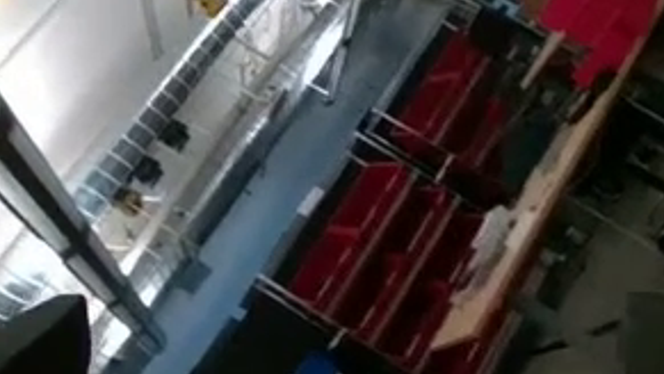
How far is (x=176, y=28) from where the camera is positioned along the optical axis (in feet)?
15.01

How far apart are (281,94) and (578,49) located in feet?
8.19

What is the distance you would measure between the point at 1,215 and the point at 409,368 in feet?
8.12

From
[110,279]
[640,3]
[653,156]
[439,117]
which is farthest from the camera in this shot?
[439,117]

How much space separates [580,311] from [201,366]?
7.435 feet

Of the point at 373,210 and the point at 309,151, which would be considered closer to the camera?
the point at 373,210

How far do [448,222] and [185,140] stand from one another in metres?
1.82

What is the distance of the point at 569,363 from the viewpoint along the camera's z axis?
3.85 meters

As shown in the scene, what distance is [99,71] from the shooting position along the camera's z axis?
12.902 feet

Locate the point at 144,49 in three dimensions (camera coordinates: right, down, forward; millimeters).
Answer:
(-1112, -815, 4298)

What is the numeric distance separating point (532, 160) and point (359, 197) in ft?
5.34

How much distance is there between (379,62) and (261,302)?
200.3 cm

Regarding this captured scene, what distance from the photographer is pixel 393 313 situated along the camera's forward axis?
4.49m

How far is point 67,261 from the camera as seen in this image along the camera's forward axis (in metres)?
3.19

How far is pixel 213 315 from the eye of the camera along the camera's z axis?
4.90m

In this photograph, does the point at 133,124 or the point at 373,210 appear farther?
the point at 373,210

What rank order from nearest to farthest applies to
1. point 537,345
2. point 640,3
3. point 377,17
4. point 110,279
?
point 640,3 < point 110,279 < point 537,345 < point 377,17

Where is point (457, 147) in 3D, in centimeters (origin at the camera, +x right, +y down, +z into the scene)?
(82.7, -26.6, 501.0)

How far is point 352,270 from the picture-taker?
4.58m

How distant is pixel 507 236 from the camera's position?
113.60 inches

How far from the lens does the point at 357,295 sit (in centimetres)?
461.3

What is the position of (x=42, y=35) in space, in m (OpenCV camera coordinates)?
(-1.336, -0.698, 3.306)

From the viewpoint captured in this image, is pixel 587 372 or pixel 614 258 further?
pixel 614 258
